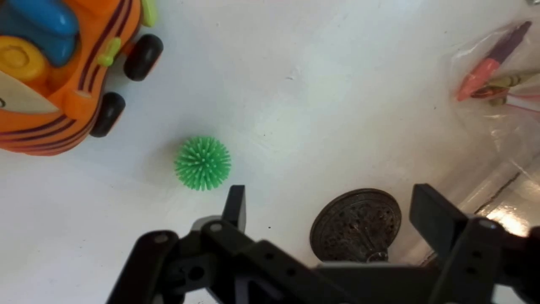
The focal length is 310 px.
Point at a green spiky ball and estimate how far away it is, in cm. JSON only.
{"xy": [203, 163], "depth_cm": 19.8}
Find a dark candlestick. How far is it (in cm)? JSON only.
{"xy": [357, 223], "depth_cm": 28.6}
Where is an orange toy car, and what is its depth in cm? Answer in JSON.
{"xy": [71, 122], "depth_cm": 14.5}
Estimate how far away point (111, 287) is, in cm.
26.4
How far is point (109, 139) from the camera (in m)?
0.208
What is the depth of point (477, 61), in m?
0.245
